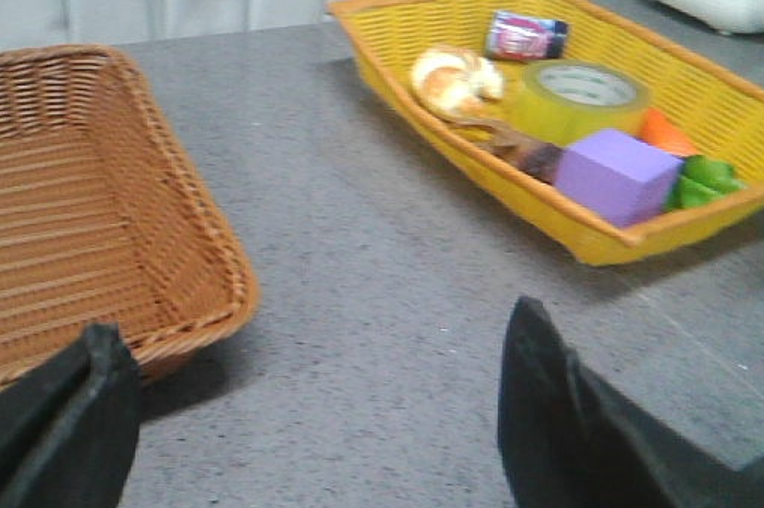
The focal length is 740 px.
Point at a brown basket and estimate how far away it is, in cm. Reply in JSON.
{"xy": [32, 205], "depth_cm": 51.3}
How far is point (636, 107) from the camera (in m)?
0.613
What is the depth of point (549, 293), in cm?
50.0
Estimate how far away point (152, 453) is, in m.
0.375
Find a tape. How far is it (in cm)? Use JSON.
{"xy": [567, 99], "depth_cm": 61.0}
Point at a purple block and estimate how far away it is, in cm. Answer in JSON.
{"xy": [611, 172], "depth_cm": 49.7}
